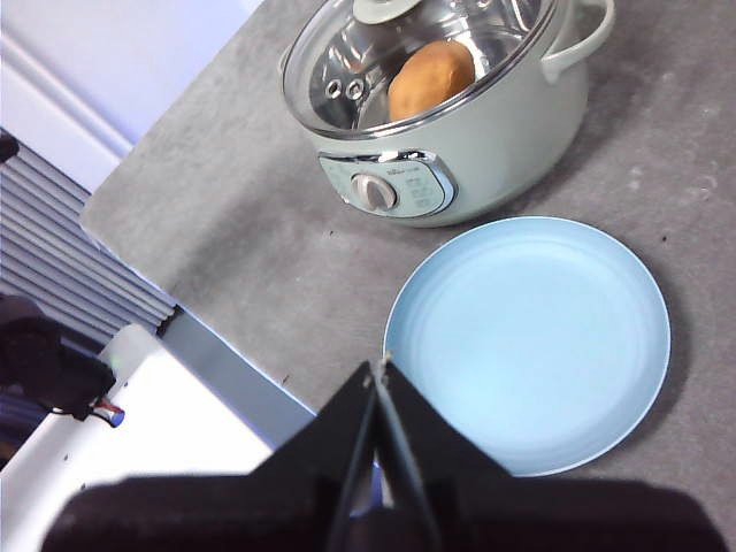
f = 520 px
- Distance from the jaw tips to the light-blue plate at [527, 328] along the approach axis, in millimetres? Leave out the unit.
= 234
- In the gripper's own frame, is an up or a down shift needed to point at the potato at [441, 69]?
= up
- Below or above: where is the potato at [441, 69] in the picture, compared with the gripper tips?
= above
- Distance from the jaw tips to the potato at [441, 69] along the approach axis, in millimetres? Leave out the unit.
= 350
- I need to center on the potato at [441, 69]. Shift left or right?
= right
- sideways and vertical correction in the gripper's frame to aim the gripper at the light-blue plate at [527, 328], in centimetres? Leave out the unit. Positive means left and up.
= -11.3, -10.7
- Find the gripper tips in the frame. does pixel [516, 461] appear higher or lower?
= lower
